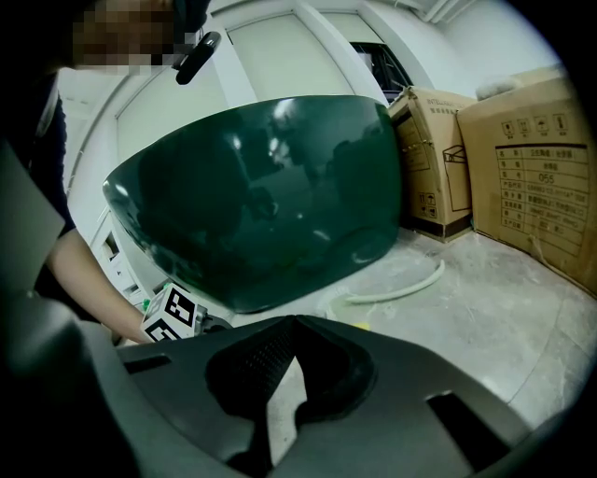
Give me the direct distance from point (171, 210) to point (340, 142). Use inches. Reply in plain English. Roughly 17.9 inches in a straight line.
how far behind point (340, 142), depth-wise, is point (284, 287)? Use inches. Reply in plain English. Depth difference is 4.7 inches.
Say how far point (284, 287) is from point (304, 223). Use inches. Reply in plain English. That's roughly 8.2 inches.
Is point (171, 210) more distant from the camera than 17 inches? No.
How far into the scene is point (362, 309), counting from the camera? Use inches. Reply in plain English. About 12.3 inches.
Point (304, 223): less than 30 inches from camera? Yes.
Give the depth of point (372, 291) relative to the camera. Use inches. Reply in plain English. Depth: 14.0 inches.
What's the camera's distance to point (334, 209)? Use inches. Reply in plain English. Maybe 14.5 inches.
